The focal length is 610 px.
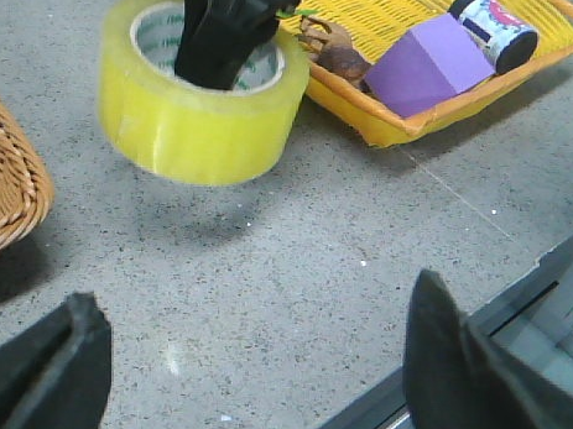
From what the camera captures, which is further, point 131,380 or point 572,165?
point 572,165

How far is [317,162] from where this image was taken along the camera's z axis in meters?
0.459

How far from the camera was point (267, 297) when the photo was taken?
1.211 feet

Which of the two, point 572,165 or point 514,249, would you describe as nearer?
point 514,249

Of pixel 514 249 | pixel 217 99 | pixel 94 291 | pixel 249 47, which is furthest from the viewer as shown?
pixel 514 249

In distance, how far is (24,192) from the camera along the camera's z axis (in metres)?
0.312

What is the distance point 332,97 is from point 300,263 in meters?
0.129

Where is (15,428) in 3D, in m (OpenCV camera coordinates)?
(-0.034, 0.027, 0.077)

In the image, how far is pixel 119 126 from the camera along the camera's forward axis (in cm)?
32.7

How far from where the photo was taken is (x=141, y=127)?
1.043 feet

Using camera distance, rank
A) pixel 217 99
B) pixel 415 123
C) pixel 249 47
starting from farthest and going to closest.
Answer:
pixel 415 123, pixel 249 47, pixel 217 99

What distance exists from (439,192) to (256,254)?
0.154 m

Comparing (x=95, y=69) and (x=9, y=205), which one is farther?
(x=95, y=69)

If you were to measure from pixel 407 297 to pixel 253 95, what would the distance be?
162 mm

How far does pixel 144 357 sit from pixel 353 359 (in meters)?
0.117

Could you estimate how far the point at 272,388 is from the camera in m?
0.329

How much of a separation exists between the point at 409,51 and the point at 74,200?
258 millimetres

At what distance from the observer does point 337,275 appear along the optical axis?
0.388 meters

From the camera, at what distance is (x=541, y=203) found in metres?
0.462

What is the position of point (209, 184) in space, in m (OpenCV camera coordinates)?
(-0.043, -0.017, 0.341)

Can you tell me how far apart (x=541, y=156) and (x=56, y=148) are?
14.91 inches

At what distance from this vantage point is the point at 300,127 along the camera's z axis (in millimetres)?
484

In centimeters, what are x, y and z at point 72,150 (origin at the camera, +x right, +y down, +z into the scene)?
(-15.3, -4.6, 43.2)
